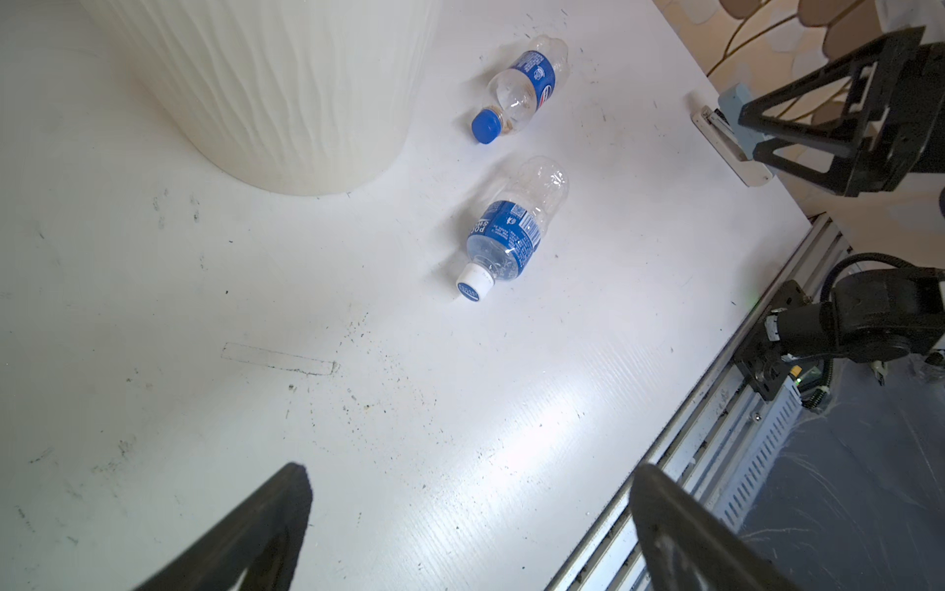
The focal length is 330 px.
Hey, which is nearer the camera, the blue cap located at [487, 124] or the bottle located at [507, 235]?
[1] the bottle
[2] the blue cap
1
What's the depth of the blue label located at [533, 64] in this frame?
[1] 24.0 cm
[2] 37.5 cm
2
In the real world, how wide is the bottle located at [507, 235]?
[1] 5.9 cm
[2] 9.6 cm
1
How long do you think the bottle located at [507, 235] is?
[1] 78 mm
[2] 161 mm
2
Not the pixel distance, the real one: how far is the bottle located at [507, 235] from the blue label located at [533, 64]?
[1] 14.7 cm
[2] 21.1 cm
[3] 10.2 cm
2
